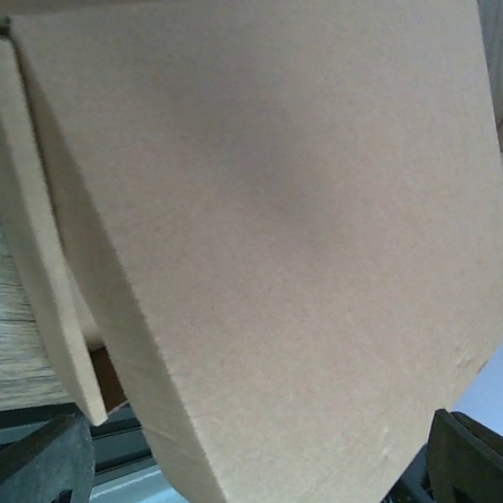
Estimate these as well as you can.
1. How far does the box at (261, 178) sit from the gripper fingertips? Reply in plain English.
It's 6.2 cm.
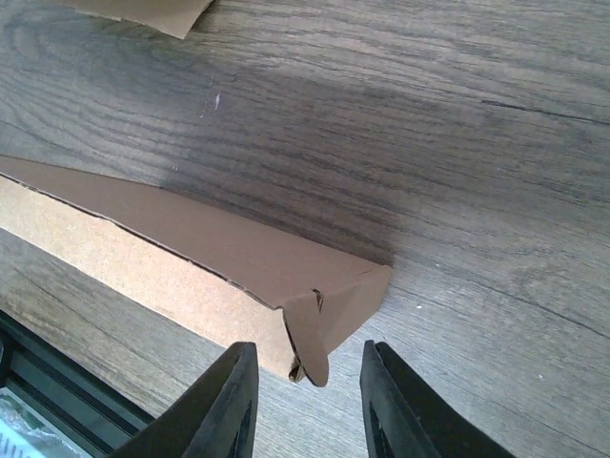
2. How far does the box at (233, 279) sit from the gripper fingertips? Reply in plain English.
It's 3.5 cm.
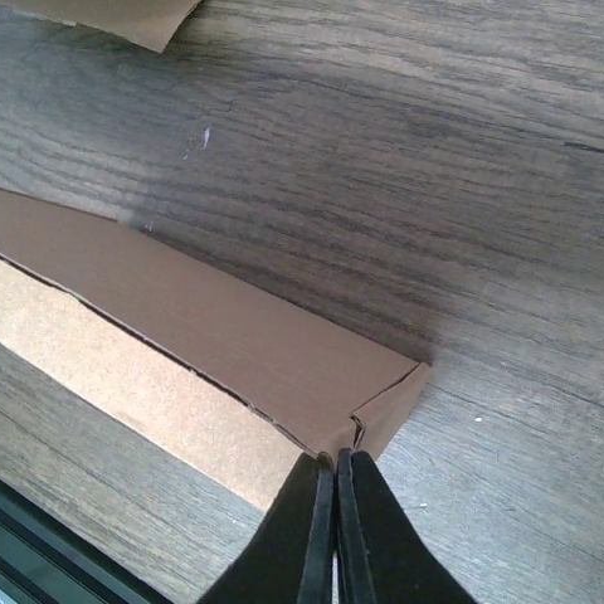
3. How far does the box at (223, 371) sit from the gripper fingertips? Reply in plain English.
It's 3.9 cm.
